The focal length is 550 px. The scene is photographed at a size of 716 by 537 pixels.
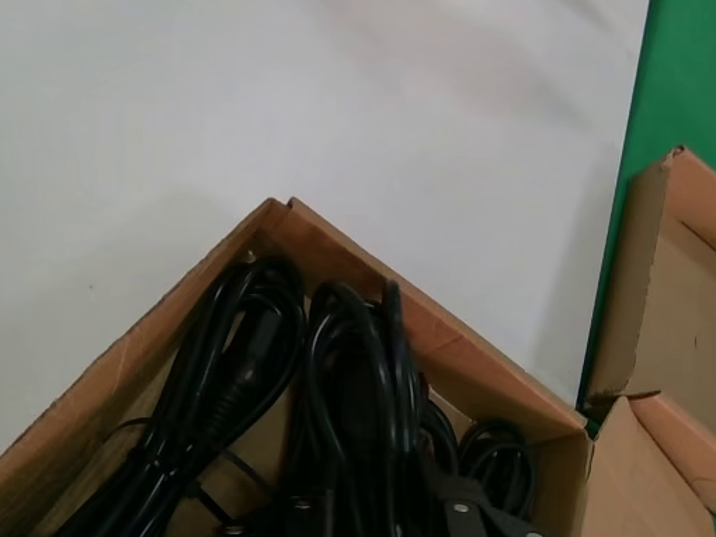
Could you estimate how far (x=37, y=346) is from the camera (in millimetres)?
219

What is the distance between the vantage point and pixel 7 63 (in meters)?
0.263

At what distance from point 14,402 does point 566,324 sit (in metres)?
0.314

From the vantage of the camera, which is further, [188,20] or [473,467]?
[188,20]

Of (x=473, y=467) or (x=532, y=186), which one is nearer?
(x=473, y=467)

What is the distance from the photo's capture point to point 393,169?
13.90 inches

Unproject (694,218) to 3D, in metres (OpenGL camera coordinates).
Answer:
(0.292, 0.043, -0.479)

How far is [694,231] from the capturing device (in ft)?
1.598

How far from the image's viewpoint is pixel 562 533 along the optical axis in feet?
0.799

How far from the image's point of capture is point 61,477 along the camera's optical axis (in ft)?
0.643

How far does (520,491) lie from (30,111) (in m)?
0.295

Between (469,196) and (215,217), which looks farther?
(469,196)

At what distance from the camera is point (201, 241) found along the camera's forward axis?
273 mm

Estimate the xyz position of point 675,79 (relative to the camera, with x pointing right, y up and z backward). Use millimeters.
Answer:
(346, 206, -598)

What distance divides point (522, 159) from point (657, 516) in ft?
0.823

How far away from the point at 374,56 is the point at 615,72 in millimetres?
295

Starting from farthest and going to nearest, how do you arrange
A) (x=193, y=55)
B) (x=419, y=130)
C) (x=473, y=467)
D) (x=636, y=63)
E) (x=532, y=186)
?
(x=636, y=63)
(x=532, y=186)
(x=419, y=130)
(x=193, y=55)
(x=473, y=467)

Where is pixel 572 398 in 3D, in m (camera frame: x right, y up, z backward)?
(0.133, -0.081, -0.343)

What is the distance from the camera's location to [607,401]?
0.322 m

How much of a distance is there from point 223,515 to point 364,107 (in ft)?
0.846

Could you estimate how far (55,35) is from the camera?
0.923 ft

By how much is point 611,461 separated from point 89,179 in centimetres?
29.0

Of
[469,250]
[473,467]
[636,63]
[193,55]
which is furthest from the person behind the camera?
[636,63]
